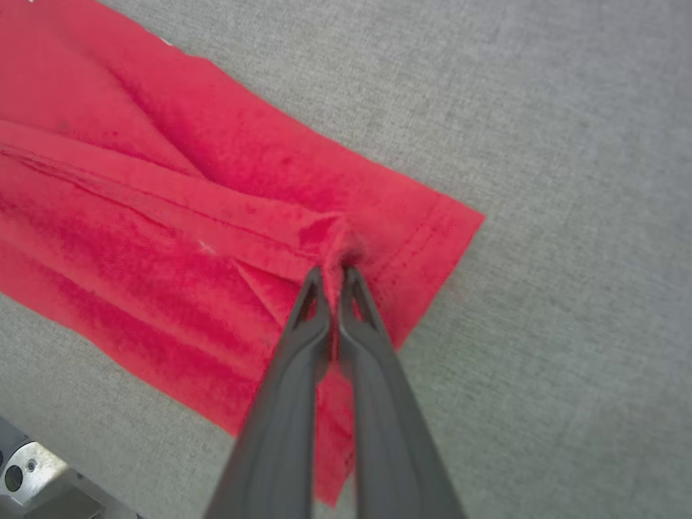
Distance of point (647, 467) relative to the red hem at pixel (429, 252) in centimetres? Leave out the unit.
11.0
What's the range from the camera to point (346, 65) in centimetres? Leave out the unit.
14.8
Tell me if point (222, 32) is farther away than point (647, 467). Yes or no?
Yes
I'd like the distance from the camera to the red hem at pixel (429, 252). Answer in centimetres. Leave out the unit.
13.4
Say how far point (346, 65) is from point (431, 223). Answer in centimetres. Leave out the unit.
7.7
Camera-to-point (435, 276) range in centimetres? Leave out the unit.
13.3
